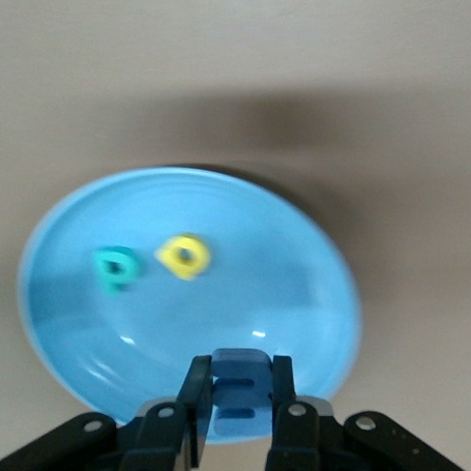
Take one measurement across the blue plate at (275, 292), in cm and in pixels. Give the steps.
Real size ≈ 19.1 cm
Opposite edges: (20, 309), (347, 269)
Size in pixels = sqrt((347 - 20)^2 + (309 - 269)^2) = 329 px
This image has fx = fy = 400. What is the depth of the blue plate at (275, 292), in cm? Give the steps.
Depth = focal length * real size / size in pixels = 400 * 19.1 / 329 = 23.2 cm
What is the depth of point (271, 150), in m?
0.216
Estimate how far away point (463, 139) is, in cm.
20.9
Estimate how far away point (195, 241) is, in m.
0.228
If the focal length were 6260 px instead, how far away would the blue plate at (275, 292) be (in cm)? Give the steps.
Depth = focal length * real size / size in pixels = 6260 * 19.1 / 329 = 363.4 cm
